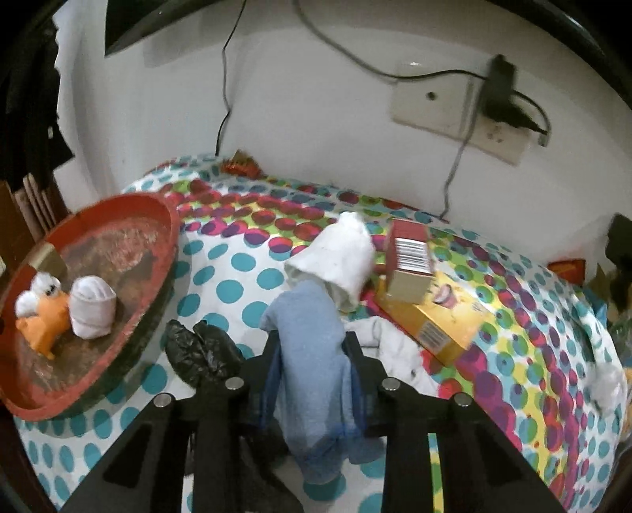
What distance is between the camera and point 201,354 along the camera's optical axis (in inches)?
4.79

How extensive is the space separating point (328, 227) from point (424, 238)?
7.7 centimetres

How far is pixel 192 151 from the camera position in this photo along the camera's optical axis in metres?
0.401

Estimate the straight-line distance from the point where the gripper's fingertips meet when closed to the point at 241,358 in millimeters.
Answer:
45

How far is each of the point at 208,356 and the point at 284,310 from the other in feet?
0.185

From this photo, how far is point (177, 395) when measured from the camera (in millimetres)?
135

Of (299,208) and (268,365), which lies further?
(299,208)

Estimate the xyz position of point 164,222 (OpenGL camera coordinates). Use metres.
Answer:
(-0.182, 0.062, -0.256)

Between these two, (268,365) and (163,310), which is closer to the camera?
(268,365)

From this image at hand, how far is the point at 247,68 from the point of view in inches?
9.99

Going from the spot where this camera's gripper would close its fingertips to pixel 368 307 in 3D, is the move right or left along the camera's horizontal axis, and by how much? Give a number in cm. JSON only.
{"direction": "right", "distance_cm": 4.6}

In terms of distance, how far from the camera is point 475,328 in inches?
5.76

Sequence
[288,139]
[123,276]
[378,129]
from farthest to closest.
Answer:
[288,139], [378,129], [123,276]

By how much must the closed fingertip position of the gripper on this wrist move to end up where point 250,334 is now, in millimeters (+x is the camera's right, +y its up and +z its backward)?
(-47, -10, -46)

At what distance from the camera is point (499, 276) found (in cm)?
22.5

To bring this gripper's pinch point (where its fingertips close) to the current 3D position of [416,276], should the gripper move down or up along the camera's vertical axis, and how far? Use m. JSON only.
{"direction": "up", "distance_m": 0.034}

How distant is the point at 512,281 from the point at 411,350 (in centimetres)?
21.8

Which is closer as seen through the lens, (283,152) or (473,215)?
(473,215)

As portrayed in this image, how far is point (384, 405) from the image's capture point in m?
0.066

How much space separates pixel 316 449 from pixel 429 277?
118mm

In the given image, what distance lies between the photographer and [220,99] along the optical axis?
30.3 centimetres

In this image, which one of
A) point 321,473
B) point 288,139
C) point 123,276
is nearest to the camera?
point 321,473

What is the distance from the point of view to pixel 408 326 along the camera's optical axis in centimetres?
17.5

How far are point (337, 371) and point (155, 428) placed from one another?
70mm

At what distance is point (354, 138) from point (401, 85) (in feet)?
0.325

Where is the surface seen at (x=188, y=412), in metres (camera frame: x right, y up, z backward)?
(-0.040, -0.046, -0.062)

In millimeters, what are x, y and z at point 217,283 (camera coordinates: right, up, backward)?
(-85, -10, -206)
